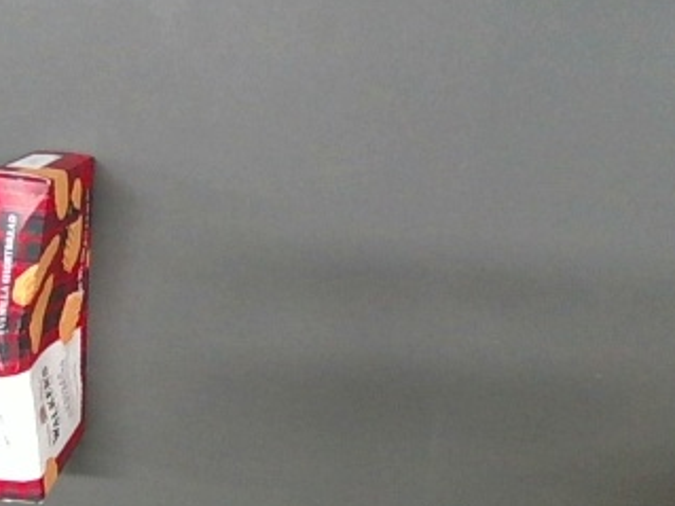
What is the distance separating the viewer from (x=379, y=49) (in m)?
0.521

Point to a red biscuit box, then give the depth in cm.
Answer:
[39, 324], 45.2 cm

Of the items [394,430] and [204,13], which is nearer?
[204,13]

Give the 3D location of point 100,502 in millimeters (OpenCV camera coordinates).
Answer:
(-172, 182, 579)

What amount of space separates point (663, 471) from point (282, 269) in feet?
1.030

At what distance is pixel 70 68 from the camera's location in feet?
1.644

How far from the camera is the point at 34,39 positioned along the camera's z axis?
495mm

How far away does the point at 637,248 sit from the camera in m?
0.573

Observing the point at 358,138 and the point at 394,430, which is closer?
the point at 358,138

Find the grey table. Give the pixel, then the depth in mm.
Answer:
(508, 56), 531 mm

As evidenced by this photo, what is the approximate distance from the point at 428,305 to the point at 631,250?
0.139 m

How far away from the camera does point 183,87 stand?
0.513 metres

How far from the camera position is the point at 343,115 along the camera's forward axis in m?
0.529

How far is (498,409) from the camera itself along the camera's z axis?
0.594 m

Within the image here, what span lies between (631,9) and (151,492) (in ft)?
1.492

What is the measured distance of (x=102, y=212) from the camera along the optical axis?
0.527 m

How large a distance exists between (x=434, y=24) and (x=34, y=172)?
0.260 meters

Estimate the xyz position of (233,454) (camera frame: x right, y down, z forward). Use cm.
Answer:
(-7.5, 14.4, 58.1)
